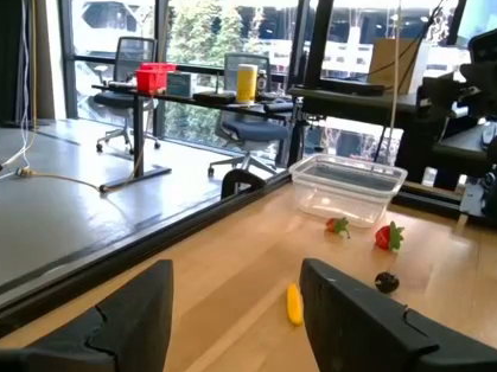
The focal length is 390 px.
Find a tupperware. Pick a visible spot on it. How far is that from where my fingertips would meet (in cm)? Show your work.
Where the fingertips would meet: at (239, 279), depth ≈ 11.0 cm
Tupperware: at (348, 188), depth ≈ 59.2 cm
Forward = object depth − fingertip depth = 59.2 − 11.0 = 48.2 cm
Right of the fingertips ≈ 21.2 cm
Down from the fingertips ≈ -5.6 cm
Straight-line distance = √(forward² + right² + down²) = √(48.2² + 21.2² + (-5.6)²) = 53.0 cm
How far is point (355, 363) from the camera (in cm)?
7.5
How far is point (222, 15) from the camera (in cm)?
348.6
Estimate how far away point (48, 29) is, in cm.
436.2
